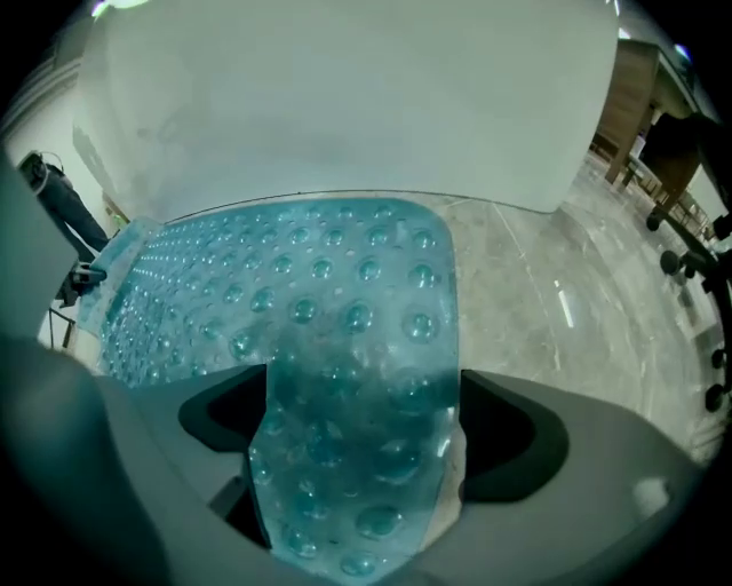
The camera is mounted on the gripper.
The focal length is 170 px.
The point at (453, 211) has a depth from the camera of 17.9 cm.
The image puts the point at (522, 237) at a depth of 15.4 cm.
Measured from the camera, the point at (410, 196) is 20.2 cm away.
